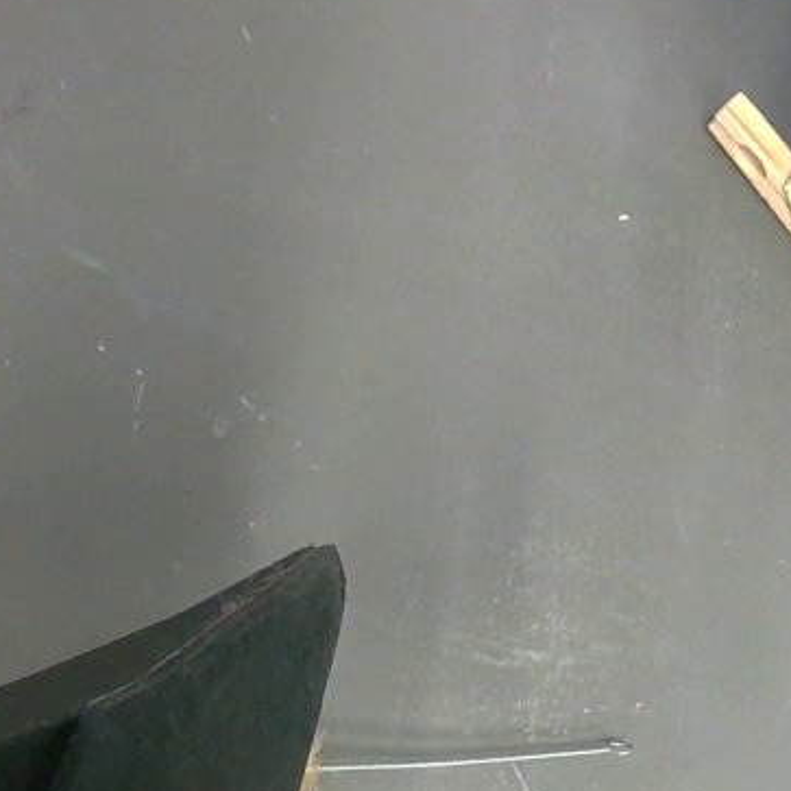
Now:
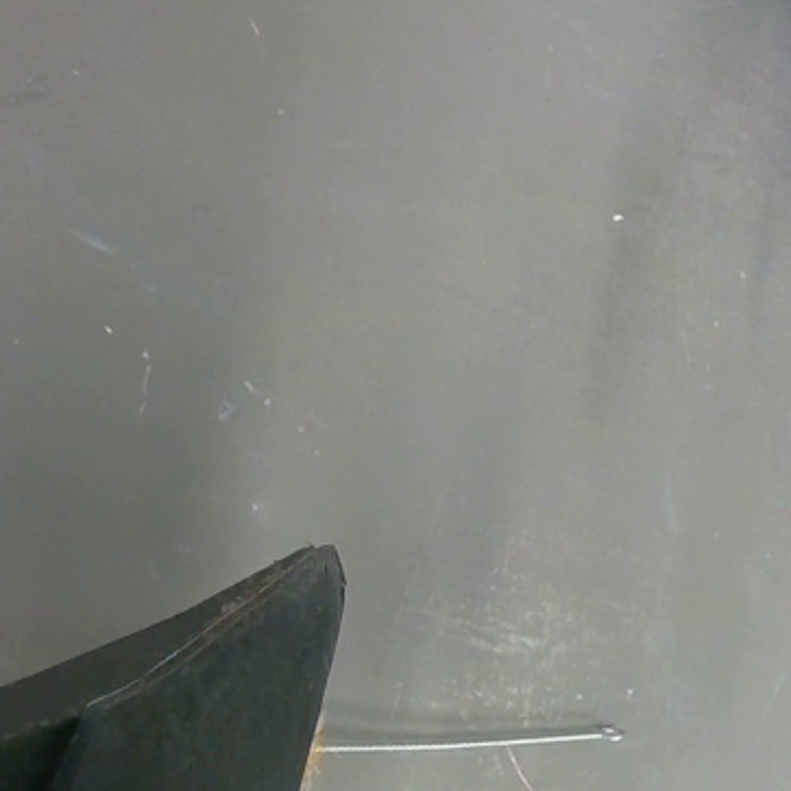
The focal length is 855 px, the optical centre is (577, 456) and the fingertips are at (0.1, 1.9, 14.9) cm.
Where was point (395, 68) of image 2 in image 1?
[391, 70]
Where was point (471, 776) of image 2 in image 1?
out of view
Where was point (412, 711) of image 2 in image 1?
[414, 728]
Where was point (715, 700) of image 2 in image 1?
[727, 711]
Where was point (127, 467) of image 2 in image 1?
[122, 486]
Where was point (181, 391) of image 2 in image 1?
[176, 408]
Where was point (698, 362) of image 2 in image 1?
[708, 365]
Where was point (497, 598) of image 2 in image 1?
[501, 611]
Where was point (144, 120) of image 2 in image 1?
[134, 133]
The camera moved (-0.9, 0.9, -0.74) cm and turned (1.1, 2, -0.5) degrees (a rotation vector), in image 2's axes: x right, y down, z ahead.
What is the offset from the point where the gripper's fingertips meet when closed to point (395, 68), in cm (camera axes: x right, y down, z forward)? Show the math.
In image 1: (391, 70)
Lens distortion: small
Without the rotation = (391, 70) rotated by (-1.1, -2, 0.5) degrees = (365, 85)
Parallax in x = 365 - 395 = -30 px
Pixels from centre = 365 - 577 = -212 px
Depth = (focal length * move right - pixels from centre * move ahead) / parallax = (855 * (-0.9) - (-212) * (-0.74)) / (-30) = (-769.5 - 156.88) / (-30) = -926.38 / (-30) = 30.9 cm
Right of the camera: about -6.7 cm
Down from the camera: about -14.2 cm
From the fingertips = (right, down, depth) - fingertips = (-6.7, -14.2, 30.9) - (0.1, 1.9, 14.9) = (-6.8, -16.1, 16.0) cm
Would the fingertips close on that exact spot? no
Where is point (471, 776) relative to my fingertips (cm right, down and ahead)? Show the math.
In image 1: out of view, so can't triangulate
Estimated depth: about 29.0 cm
Right of the camera = (x - centre x) * depth / focal length = (471 - 577) * 29.0 / 855 = -3.6 cm
Down from the camera = (y - centre y) * depth / focal length = (776 - 456) * 29.0 / 855 = 10.9 cm
From the fingertips = (right, down, depth) - fingertips = (-3.6, 10.9, 29.0) - (0.1, 1.9, 14.9) = (-3.7, 9.0, 14.1) cm
Would the fingertips close on that exact spot? no
